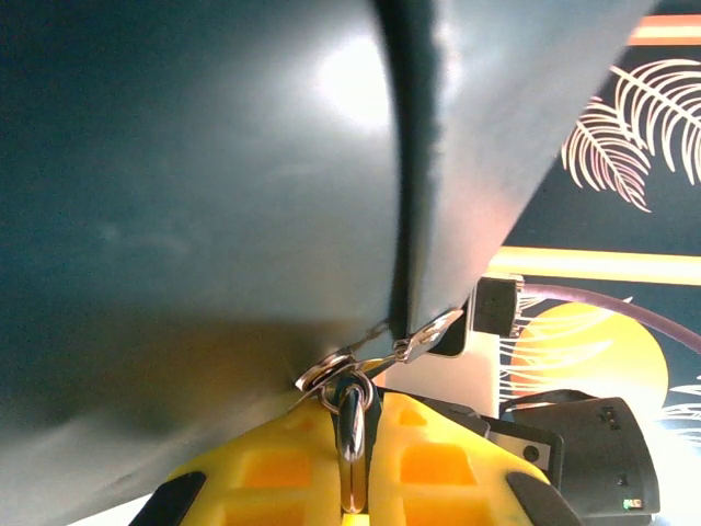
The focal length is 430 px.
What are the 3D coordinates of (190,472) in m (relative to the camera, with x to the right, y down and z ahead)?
(-0.023, 0.031, 0.064)

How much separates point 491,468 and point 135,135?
0.06m

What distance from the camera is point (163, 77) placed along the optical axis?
1.20 inches

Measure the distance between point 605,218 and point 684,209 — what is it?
0.358 ft

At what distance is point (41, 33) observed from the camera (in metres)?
0.03

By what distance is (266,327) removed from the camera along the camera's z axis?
2.37 inches

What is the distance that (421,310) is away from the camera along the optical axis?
0.265 feet

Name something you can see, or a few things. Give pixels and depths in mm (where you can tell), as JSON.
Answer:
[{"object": "key", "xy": [351, 444], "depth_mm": 68}, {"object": "metal clasp", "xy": [429, 327], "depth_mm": 90}, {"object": "small metal ring", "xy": [370, 392]}]

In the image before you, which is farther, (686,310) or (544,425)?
(686,310)

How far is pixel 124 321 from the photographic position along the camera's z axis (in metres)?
0.05

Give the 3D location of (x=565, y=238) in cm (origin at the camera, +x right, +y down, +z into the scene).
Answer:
(33.0, -4.1, 65.5)

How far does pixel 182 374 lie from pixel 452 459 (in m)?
0.04

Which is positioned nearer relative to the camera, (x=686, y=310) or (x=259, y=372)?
(x=259, y=372)

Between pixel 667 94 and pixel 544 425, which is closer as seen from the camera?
pixel 544 425

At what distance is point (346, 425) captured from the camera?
0.07 m

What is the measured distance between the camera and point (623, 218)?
642mm

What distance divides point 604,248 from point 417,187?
704 mm

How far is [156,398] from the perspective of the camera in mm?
60
